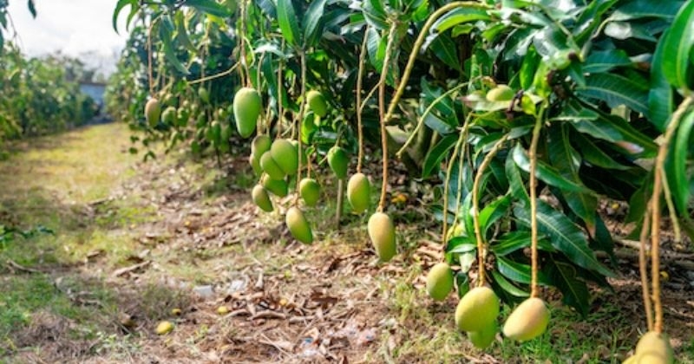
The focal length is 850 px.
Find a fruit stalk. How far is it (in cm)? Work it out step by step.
Position in the image: (533, 198)
Edges: (532, 295), (542, 101)
Apparent span = sqrt((542 - 532)^2 + (295 - 101)^2) = 194 px
Real span: about 34.9 cm
Depth = focal length * real span / apparent span = 850 * 34.9 / 194 = 152.9 cm
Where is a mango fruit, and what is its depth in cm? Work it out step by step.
Position in the image: (246, 110)
Edges: (245, 137), (248, 87)
Apparent span = sqrt((248 - 245)^2 + (137 - 87)^2) = 50 px
Real span: about 12.5 cm
Depth = focal length * real span / apparent span = 850 * 12.5 / 50 = 212.5 cm
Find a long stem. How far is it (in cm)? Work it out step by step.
Position in the image: (657, 211)
Edges: (654, 328), (687, 98)
Apparent span = sqrt((687 - 654)^2 + (328 - 98)^2) = 232 px
Real span: about 35.2 cm
Depth = focal length * real span / apparent span = 850 * 35.2 / 232 = 129.0 cm
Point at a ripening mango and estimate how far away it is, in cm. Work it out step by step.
Position in the image: (383, 236)
Edges: (377, 212), (388, 260)
Apparent span = sqrt((388 - 377)^2 + (260 - 212)^2) = 49 px
Real span: about 10.7 cm
Depth = focal length * real span / apparent span = 850 * 10.7 / 49 = 185.6 cm
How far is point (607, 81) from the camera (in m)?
1.621
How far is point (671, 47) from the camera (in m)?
1.426
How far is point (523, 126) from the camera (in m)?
1.758
